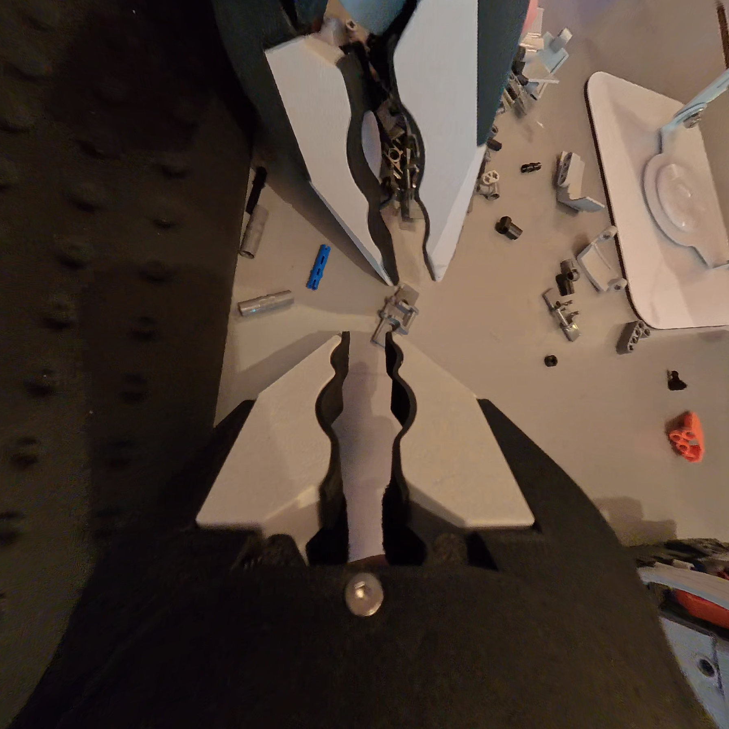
**Question:** The spot at pixel (114,149) vs the spot at pixel (219,470): how much deeper into the scene is the first?
**Answer:** 4.9 centimeters

**Question:** Any idea how far the spot at pixel (649,109) is from the spot at pixel (114,149)?
**Answer:** 42.5 centimeters

**Question:** In terms of distance from the camera, by what margin does the spot at pixel (632,360) exceed the spot at pixel (150,415)?
**Answer:** 13.1 centimeters

**Question:** For this image, determine the depth of the spot at pixel (673,181).
**Answer:** 28.0 centimeters

**Question:** How far off is the spot at pixel (76,174) from whoever took this picture?
**Answer:** 11.6 centimeters

**Question:** How far is the spot at pixel (649,109) from me, looking through this camera?
**Answer:** 30.1 centimeters

